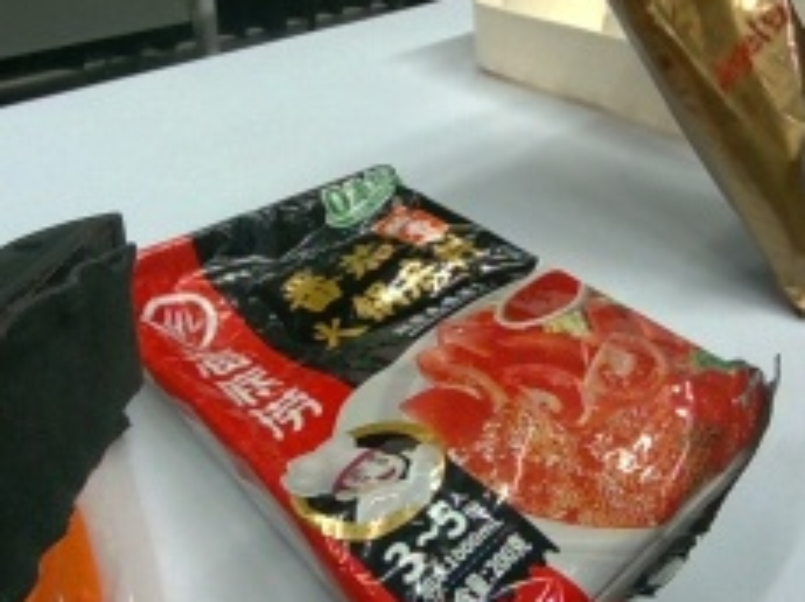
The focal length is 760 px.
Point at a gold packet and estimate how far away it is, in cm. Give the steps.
Position in the image: (698, 1)
Edges: (666, 103), (800, 26)
Apparent span = √((800 − 666)² + (103 − 26)²) = 155 px
Actual span ≈ 6.1 cm
Distance = focal length × actual span / apparent span = 760 × 6.1 / 155 = 29.9 cm
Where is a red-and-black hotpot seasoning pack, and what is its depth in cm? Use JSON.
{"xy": [491, 439], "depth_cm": 19.2}
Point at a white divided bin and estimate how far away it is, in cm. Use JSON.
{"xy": [551, 36], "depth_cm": 47.2}
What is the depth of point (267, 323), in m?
0.27
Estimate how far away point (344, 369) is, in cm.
23.5
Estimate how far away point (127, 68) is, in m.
2.20
